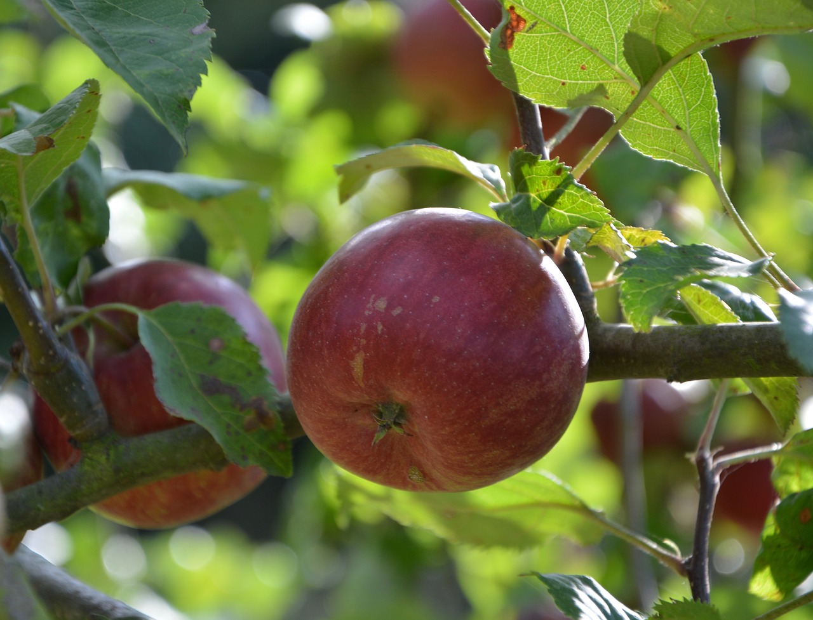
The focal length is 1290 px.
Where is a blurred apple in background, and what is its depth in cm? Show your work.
Location: (653, 420)
Edges: (595, 432), (691, 408)
Span in the image = √((691 − 595)² + (432 − 408)²) = 99 px
True span ≈ 5.4 cm
Depth = focal length × true span ÷ span in the image = 1290 × 5.4 ÷ 99 = 70.4 cm
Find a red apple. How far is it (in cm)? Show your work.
Location: (437, 353)
Edges: (288, 379), (583, 326)
Span in the image = √((583 − 288)² + (379 − 326)²) = 300 px
True span ≈ 7.7 cm
Depth = focal length × true span ÷ span in the image = 1290 × 7.7 ÷ 300 = 33.1 cm
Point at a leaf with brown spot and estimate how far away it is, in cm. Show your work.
Location: (216, 381)
Edges: (159, 306), (288, 475)
Span in the image = √((288 − 159)² + (475 − 306)²) = 213 px
True span ≈ 6.2 cm
Depth = focal length × true span ÷ span in the image = 1290 × 6.2 ÷ 213 = 37.5 cm
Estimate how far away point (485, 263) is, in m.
0.330
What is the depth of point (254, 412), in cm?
37.0
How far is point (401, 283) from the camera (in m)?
0.326
